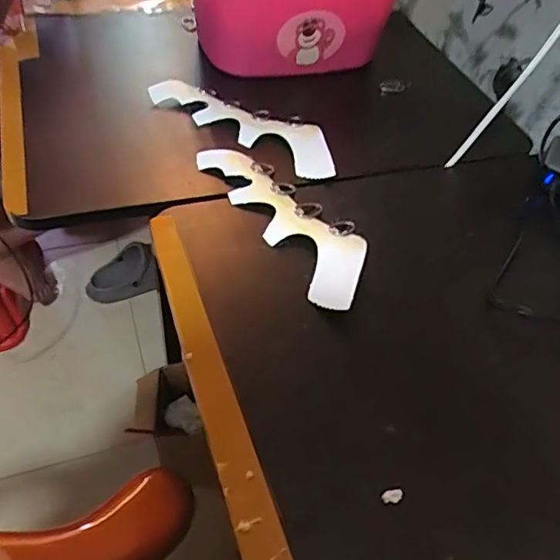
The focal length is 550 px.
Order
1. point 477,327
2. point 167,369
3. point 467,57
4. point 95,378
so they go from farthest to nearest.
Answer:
point 95,378
point 167,369
point 467,57
point 477,327

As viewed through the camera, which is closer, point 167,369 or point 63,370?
point 167,369

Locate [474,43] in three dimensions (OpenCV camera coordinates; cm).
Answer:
(31.7, -38.5, 89.3)

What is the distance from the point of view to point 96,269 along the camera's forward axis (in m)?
1.392

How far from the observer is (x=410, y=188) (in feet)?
1.898

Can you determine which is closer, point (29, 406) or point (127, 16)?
point (127, 16)

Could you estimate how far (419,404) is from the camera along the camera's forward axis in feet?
1.344

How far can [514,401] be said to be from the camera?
1.378ft

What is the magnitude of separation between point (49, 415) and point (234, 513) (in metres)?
0.953

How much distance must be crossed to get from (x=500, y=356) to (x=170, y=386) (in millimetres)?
771

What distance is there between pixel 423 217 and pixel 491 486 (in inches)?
10.58

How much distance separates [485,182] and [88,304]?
105.6 cm

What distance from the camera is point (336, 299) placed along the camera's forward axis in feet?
1.459

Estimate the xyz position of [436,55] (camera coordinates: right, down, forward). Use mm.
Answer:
(232, -333, 817)

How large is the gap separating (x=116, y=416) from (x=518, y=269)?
2.962 feet

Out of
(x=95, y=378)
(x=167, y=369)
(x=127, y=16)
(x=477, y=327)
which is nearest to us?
(x=477, y=327)

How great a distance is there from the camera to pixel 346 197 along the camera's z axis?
548mm

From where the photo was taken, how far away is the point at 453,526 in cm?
35.0

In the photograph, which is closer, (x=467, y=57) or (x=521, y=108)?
(x=521, y=108)

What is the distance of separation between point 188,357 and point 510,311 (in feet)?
0.911

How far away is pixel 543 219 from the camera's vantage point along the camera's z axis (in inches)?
21.74

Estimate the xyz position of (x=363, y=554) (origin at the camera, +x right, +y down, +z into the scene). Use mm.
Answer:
(52, 169, 339)

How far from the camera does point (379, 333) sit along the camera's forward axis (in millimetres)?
446
